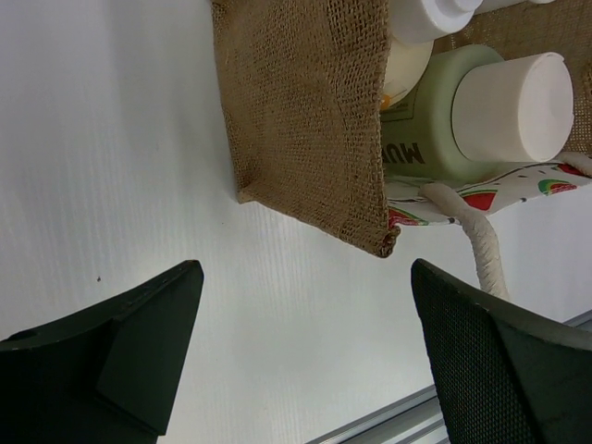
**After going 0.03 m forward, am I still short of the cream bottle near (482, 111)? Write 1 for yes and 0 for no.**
1

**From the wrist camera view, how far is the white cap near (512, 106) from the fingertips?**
0.111 m

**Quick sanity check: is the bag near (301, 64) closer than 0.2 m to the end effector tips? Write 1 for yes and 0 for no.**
1

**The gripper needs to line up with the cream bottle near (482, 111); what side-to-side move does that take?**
0.080 m right

